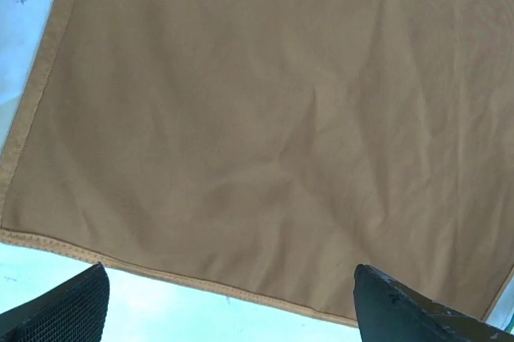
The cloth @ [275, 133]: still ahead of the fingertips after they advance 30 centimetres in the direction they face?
No.
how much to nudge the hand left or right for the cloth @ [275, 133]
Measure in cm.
Right by 2.7 centimetres.
